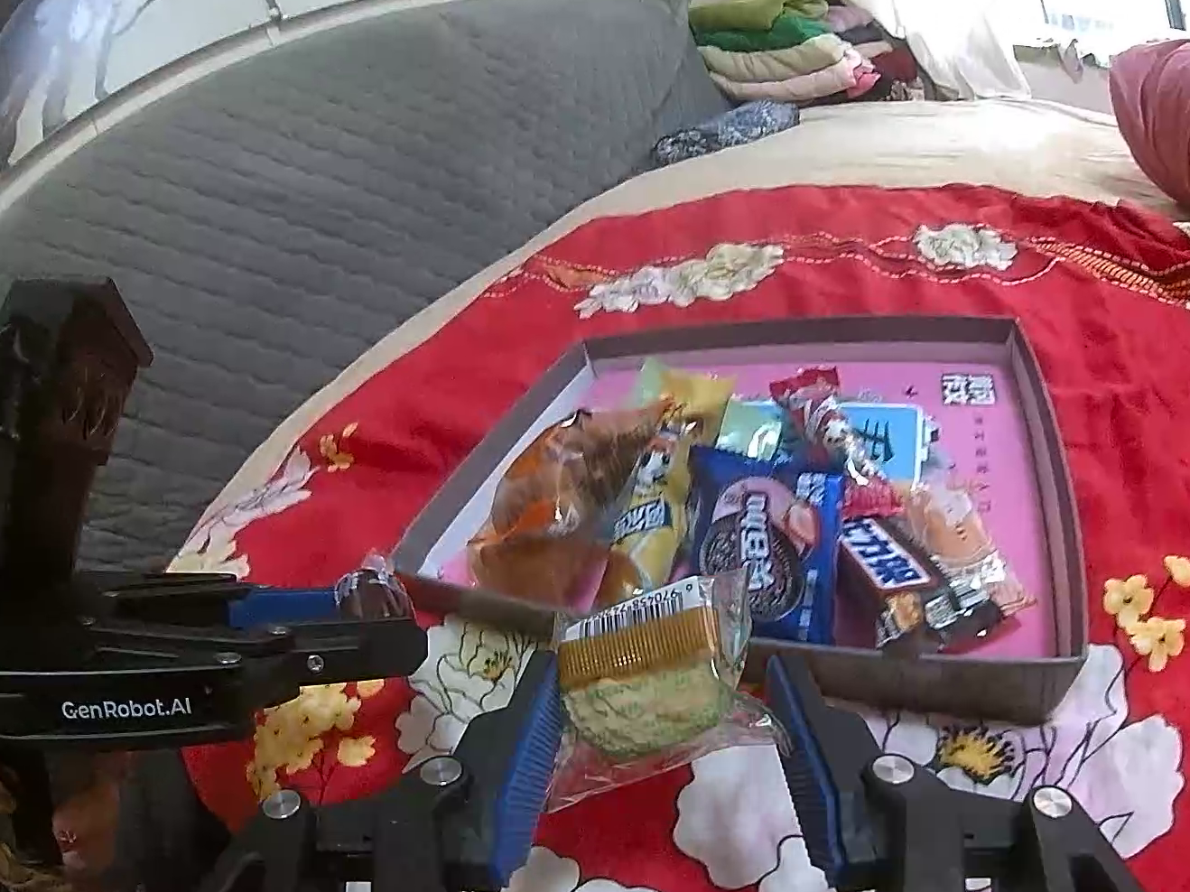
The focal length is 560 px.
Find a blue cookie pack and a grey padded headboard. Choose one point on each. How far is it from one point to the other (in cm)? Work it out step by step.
Blue cookie pack: at (767, 518), depth ≈ 19.5 cm
Grey padded headboard: at (292, 204), depth ≈ 55.3 cm
Offset across the image ≈ 72.4 cm
Depth offset = 55.3 − 19.5 = 35.8 cm
Total distance = √(offset across the image² + depth offset²) = √(72.4² + 35.8²) = 80.8 cm
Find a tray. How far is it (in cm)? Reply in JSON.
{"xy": [1018, 677], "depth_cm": 13.7}
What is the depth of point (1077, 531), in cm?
15.5
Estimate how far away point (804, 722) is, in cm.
9.1
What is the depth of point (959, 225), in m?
0.417
